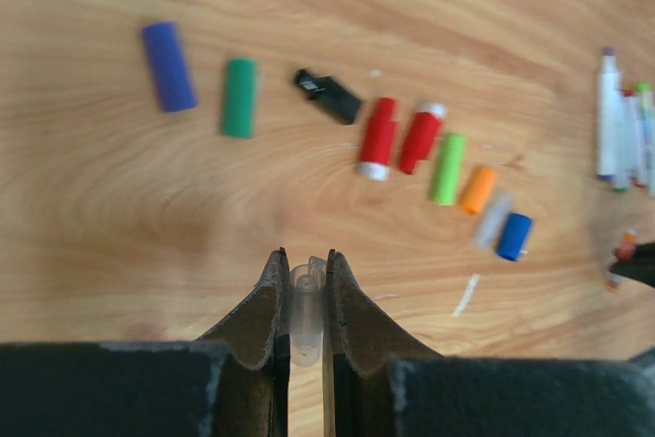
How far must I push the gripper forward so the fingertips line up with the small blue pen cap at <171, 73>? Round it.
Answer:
2 inches.
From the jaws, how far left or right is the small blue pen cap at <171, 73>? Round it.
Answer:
2 inches left.
